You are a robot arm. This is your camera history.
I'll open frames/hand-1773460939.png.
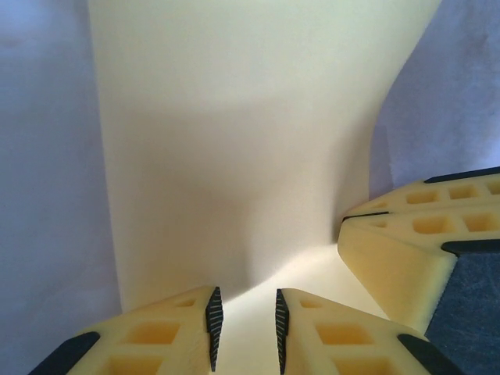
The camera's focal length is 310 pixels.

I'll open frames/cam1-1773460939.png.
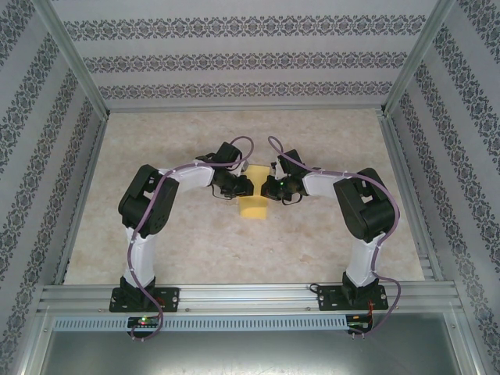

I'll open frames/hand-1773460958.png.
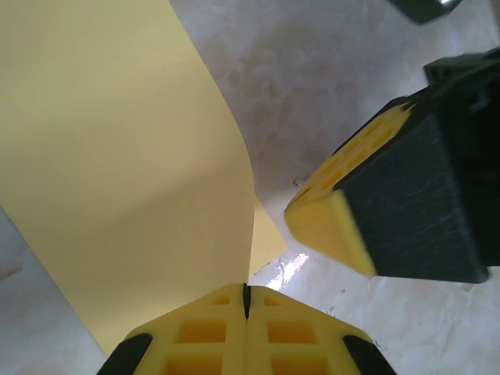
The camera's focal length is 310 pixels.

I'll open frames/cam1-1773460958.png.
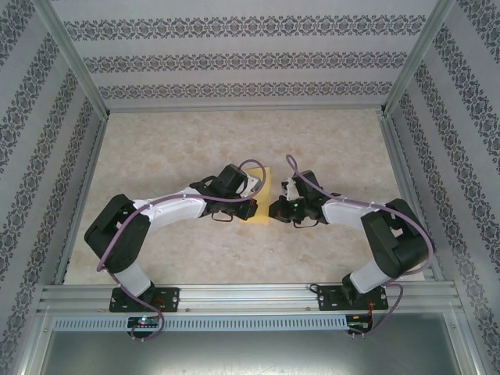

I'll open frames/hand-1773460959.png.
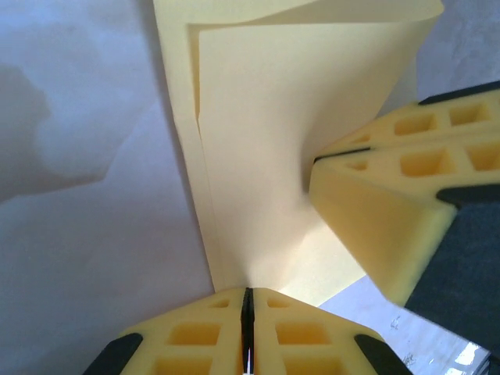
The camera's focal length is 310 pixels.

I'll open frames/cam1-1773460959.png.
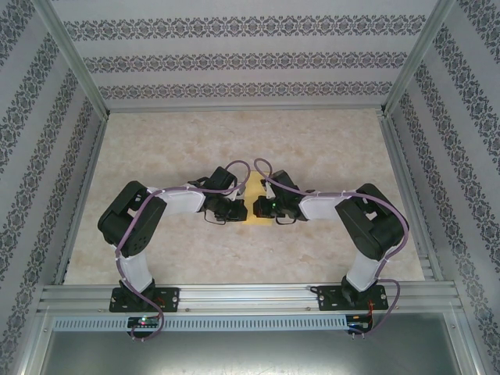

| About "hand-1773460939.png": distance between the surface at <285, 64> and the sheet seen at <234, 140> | 2.7 centimetres |
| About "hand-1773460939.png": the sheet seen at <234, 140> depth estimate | 8.6 centimetres |
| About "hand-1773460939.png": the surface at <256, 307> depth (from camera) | 10.5 centimetres |
